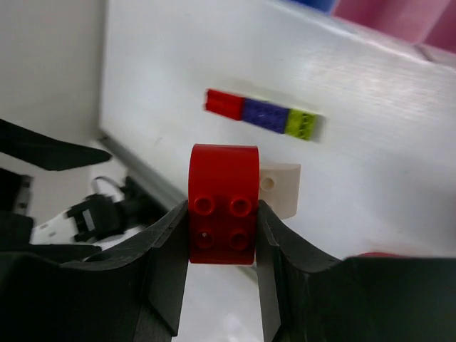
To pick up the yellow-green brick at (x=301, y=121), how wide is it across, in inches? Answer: 1.2 inches
